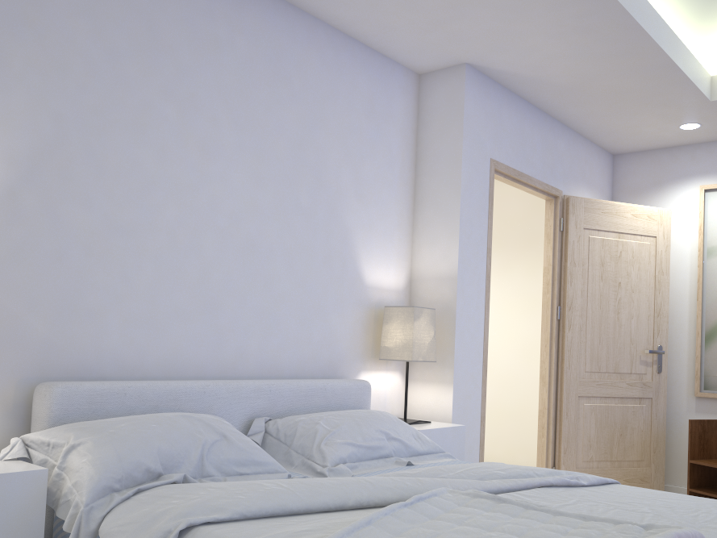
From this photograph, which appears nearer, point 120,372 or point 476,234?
point 120,372

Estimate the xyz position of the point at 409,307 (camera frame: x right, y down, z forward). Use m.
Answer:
(0.25, 0.19, 3.52)

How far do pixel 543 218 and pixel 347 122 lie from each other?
2697mm

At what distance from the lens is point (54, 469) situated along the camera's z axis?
2000 millimetres

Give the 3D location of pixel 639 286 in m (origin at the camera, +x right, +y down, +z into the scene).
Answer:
(1.91, 0.12, 4.84)

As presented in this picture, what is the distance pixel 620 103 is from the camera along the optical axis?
14.3ft

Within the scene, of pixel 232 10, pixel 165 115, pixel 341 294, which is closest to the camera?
pixel 165 115

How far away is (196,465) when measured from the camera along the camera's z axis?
2160 mm

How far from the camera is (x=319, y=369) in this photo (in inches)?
132

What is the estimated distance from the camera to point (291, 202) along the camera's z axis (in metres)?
3.26

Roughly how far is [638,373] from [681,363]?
41 cm

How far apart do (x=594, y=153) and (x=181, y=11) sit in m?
3.33

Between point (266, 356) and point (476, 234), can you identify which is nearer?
point (266, 356)

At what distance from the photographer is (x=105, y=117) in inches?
101

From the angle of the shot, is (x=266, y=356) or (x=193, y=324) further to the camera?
(x=266, y=356)

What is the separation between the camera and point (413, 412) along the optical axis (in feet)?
12.5

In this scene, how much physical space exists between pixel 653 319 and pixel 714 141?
131 centimetres

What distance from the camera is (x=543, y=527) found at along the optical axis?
5.61ft

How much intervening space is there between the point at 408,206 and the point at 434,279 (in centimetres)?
43

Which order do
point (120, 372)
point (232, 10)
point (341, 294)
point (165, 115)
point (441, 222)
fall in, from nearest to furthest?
point (120, 372) → point (165, 115) → point (232, 10) → point (341, 294) → point (441, 222)

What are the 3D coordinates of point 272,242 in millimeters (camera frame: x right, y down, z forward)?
(-379, -116, 3155)

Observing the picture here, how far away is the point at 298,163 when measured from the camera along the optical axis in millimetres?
3298

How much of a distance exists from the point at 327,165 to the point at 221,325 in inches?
38.7
